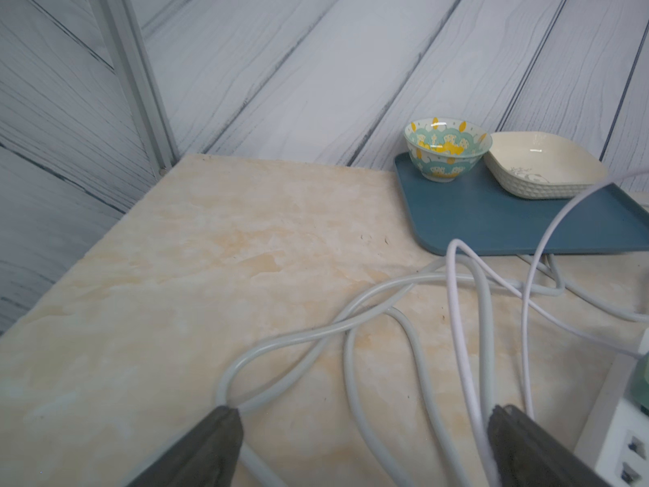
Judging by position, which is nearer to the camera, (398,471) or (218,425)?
(218,425)

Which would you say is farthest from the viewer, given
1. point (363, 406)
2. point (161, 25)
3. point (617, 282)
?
point (161, 25)

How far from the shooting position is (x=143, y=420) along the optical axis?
0.161m

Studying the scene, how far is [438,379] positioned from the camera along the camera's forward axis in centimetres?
17.7

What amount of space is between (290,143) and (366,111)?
0.395 feet

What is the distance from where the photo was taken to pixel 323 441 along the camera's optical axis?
151 mm

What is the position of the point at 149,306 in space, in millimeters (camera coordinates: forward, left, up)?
(220, 129, -45)

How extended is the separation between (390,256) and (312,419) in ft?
0.513

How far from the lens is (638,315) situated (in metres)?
0.210

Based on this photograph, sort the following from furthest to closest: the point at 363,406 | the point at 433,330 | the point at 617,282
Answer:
the point at 617,282 > the point at 433,330 > the point at 363,406

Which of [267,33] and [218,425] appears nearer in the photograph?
[218,425]

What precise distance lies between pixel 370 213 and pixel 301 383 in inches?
7.98

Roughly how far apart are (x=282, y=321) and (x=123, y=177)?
0.316 metres

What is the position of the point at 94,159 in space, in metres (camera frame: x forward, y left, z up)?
(0.353, 0.261, 0.090)

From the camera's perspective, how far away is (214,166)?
392mm

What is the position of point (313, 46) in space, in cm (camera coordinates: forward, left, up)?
(36.7, 1.1, 23.8)

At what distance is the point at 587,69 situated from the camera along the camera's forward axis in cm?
36.5

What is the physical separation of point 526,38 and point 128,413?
0.560 m

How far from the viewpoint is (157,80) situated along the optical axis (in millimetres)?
390

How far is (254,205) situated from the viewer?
0.325 m

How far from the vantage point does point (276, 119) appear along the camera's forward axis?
406 mm

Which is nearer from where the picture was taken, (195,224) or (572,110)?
(195,224)

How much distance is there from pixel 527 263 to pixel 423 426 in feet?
0.688
